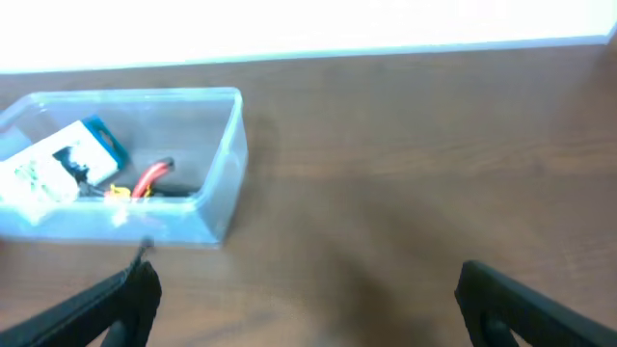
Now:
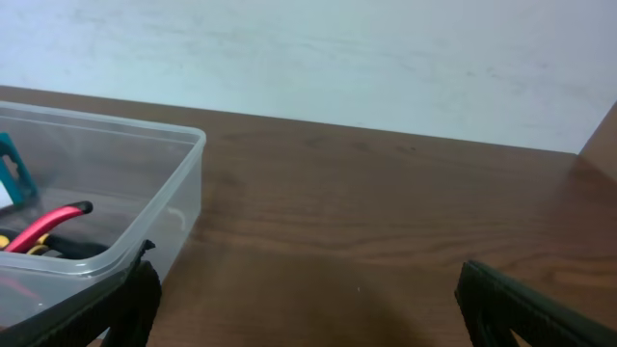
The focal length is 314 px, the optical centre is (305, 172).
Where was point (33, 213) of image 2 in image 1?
[130, 168]
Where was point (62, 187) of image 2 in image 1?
[142, 147]
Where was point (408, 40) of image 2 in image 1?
out of view
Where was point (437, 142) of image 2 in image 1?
[453, 50]
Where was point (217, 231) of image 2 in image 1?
[264, 165]
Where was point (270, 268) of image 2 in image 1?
[308, 187]
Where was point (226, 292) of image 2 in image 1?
[278, 208]
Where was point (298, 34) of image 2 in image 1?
out of view
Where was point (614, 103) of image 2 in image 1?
out of view
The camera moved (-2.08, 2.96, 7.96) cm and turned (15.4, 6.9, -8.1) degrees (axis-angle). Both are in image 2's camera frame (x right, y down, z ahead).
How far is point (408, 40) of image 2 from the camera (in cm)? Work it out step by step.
In image 1: out of view, so can't triangulate
Depth: about 51.0 cm
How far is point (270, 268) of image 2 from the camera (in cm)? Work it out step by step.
In image 1: (308, 187)
Lens distortion: small
With the camera's turn undone = (308, 187) rotated by (-15.4, -6.9, 8.1) degrees = (261, 273)
Shift in x = 261 - 270 = -9 px, too small to triangulate
Depth: about 31.0 cm
